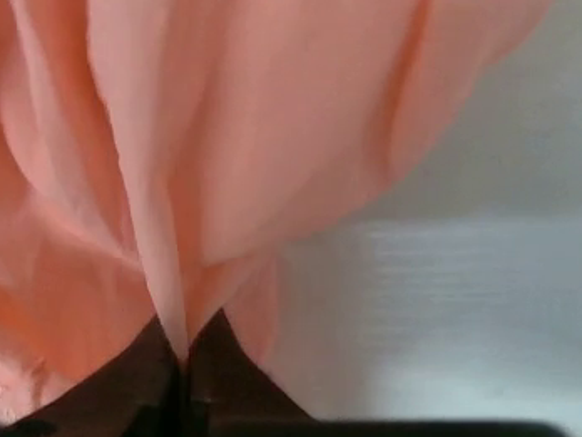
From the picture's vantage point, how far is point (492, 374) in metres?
0.169

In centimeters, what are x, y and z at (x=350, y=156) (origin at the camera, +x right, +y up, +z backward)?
(1.2, 1.2, -13.4)

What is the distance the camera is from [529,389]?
169mm

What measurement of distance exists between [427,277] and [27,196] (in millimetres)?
103

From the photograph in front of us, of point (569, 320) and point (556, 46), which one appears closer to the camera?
point (556, 46)

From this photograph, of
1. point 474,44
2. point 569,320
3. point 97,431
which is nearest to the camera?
point 97,431

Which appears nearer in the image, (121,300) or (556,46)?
(556,46)

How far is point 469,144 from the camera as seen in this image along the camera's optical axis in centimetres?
13.7

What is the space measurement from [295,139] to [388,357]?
0.241ft

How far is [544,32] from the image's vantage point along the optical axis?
0.122 metres

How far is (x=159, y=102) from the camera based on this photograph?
131 millimetres

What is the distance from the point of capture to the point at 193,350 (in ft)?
0.348

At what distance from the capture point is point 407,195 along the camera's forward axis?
148 millimetres

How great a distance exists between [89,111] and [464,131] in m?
0.081

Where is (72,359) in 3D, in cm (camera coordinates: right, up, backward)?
(-6.1, -3.9, -17.8)

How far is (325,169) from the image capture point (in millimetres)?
134

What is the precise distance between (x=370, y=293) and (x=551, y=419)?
0.056 metres

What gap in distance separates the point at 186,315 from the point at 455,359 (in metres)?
0.079

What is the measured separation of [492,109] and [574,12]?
0.87 inches

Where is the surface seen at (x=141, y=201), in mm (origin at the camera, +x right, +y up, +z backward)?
(-31, 3, -135)

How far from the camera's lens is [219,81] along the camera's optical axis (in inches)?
5.14

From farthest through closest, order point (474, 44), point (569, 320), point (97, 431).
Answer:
point (569, 320) > point (474, 44) > point (97, 431)
